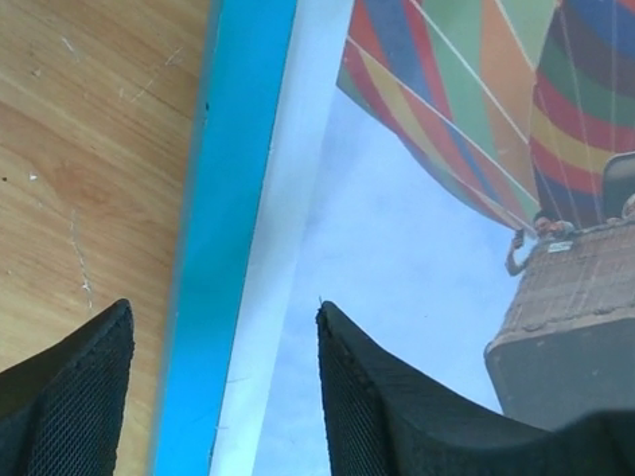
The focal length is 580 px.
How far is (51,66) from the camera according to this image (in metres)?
0.156

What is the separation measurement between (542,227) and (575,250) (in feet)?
0.065

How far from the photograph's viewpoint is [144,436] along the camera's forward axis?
21.4cm

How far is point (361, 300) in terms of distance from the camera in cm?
21.2

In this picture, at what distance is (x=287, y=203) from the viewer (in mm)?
187

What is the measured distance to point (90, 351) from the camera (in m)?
0.102

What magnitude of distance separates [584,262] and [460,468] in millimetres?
216

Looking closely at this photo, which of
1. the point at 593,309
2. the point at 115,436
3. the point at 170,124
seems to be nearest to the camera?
the point at 115,436

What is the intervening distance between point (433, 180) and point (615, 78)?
73 millimetres

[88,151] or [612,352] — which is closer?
[88,151]

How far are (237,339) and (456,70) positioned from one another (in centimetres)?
11.4

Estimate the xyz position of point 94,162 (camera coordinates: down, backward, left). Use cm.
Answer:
(-2.3, -17.0, 6.8)

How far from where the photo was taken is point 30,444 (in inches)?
2.83

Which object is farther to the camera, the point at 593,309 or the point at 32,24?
the point at 593,309

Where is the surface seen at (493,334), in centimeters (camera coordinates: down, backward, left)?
(3.8, -24.0, -6.9)

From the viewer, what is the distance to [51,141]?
164 mm

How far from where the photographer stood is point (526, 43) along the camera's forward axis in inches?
7.74

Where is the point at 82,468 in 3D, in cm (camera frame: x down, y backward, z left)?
(4.0, -9.4, 4.0)

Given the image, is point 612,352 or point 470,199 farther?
point 612,352

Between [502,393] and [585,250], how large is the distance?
0.067 metres

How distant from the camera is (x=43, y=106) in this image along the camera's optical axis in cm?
15.9

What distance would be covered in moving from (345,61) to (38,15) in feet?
0.293

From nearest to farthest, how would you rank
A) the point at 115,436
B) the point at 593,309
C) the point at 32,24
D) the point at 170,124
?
1. the point at 115,436
2. the point at 32,24
3. the point at 170,124
4. the point at 593,309
